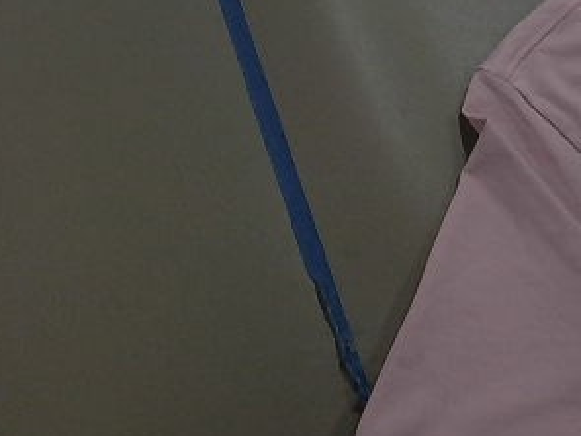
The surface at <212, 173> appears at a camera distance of 16 inches.
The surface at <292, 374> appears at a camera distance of 15 inches.
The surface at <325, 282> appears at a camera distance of 16 inches.
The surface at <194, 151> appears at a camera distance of 16 inches.
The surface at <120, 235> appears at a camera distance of 16 inches.
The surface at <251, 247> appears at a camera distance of 16 inches.
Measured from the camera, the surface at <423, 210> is 16 inches away.
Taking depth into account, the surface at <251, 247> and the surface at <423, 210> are 3 inches apart.
